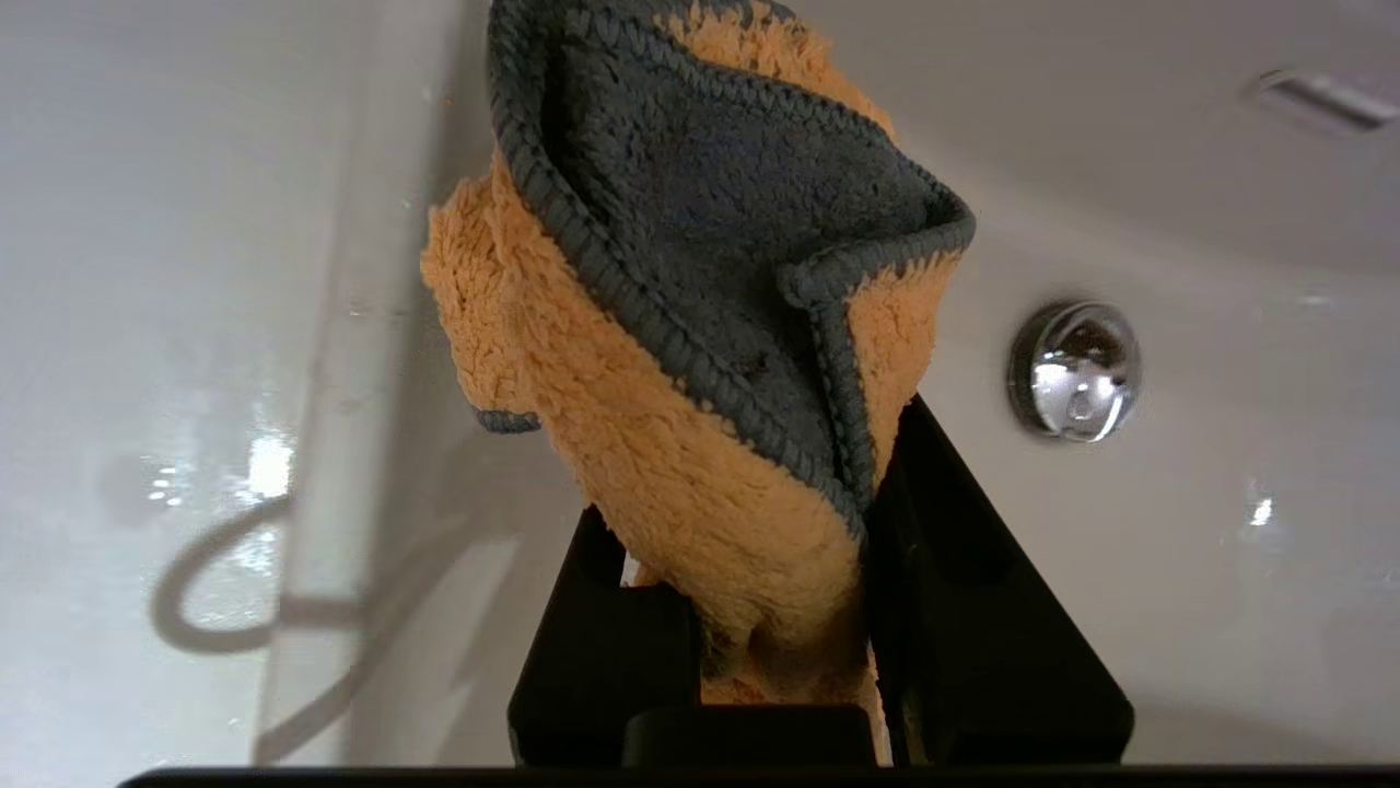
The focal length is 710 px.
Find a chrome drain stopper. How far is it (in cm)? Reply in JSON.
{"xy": [1075, 370], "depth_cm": 32.2}
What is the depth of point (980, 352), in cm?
31.1
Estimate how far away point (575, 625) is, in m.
0.082
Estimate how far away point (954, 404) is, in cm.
30.9
